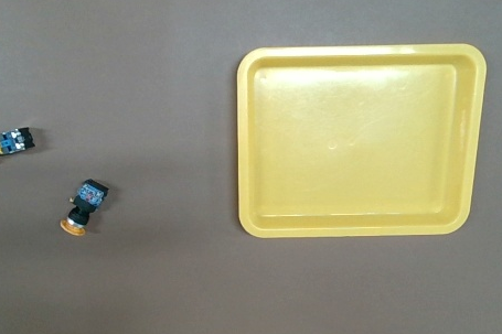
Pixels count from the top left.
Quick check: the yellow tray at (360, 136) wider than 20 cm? Yes.
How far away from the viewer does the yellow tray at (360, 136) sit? The yellow tray at (360, 136) is at a depth of 24.4 in.
